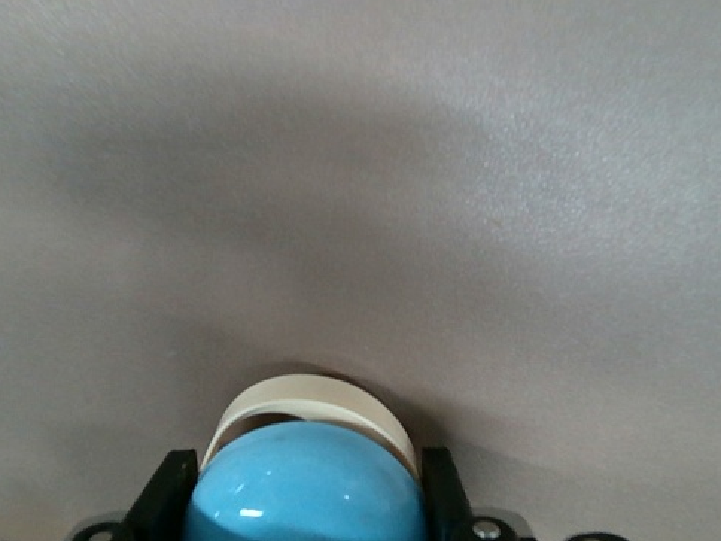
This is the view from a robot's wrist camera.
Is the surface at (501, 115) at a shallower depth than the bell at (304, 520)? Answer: no
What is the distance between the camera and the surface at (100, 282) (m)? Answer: approx. 0.155 m
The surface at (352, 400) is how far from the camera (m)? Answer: approx. 0.146 m
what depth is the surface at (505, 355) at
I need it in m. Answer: approx. 0.153 m
